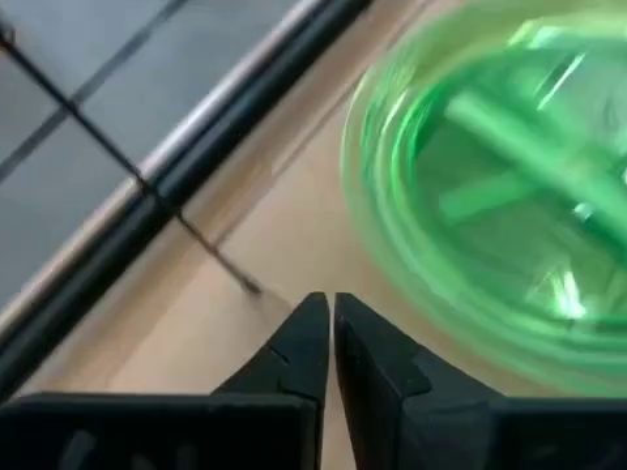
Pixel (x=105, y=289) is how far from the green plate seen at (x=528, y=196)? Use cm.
21 centimetres
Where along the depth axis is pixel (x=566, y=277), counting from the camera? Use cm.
15 centimetres
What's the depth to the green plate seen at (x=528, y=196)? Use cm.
16 centimetres
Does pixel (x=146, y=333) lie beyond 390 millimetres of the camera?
no
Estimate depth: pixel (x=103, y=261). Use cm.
22 centimetres
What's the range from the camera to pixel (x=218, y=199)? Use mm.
240 millimetres
